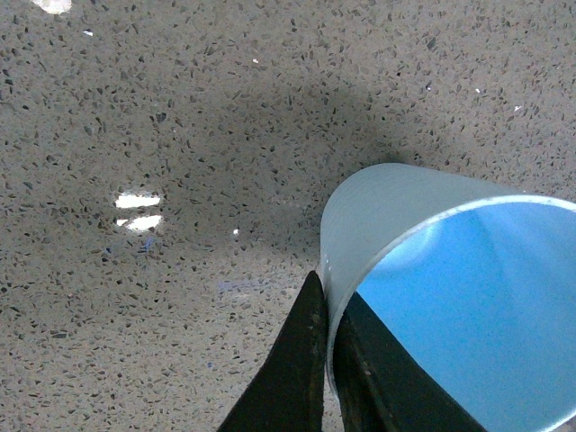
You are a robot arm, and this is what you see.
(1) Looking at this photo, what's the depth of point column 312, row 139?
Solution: 0.152 m.
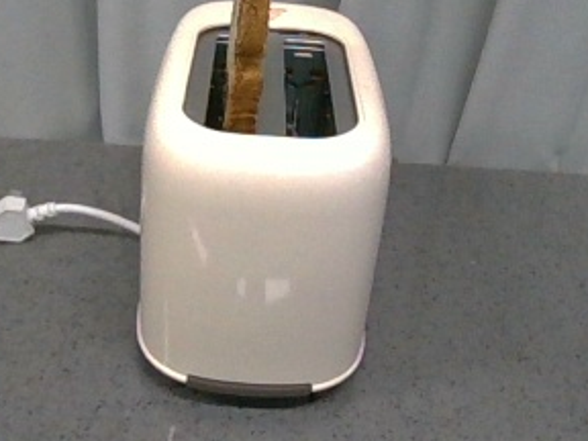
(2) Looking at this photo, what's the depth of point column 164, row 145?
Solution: 0.390 m.
